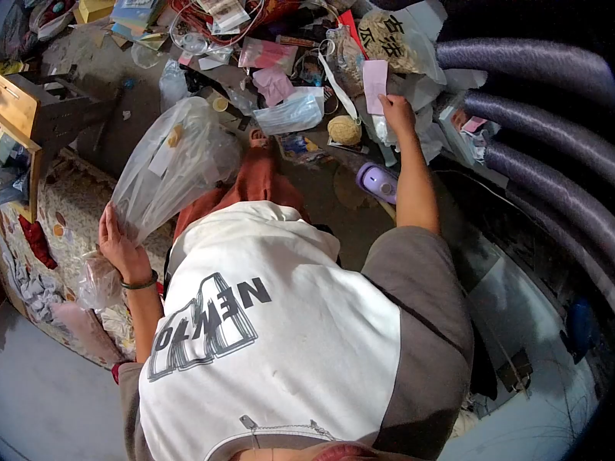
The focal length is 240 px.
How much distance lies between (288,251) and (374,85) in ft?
1.449

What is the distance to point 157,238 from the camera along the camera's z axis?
3.069ft

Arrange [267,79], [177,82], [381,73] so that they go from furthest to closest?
[177,82], [267,79], [381,73]

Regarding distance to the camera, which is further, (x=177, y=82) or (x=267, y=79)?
(x=177, y=82)

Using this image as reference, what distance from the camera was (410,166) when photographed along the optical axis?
1.337ft

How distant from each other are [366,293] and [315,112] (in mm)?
518

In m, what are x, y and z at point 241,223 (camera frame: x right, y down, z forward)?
(-0.102, -0.011, 0.357)

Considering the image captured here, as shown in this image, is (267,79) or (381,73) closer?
(381,73)

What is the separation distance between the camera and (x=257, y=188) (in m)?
0.486

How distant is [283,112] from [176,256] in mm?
448

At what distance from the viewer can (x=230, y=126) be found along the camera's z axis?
1.105 m

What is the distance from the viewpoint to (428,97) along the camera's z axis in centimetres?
49.7

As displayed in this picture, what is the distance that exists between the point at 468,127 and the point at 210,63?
686 millimetres

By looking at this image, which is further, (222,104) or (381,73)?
(222,104)

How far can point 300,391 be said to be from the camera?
14.8 centimetres

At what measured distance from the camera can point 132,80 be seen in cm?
82.4

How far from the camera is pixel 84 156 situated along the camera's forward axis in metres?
0.857

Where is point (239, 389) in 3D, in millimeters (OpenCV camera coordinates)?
(-50, 126, 150)

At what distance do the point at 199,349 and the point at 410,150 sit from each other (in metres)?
0.458

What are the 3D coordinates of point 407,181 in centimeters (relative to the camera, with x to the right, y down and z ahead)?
(18.8, -8.9, 40.7)

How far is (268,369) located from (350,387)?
0.210 feet

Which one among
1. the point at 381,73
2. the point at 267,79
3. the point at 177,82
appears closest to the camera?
the point at 381,73

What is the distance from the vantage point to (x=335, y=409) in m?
0.139
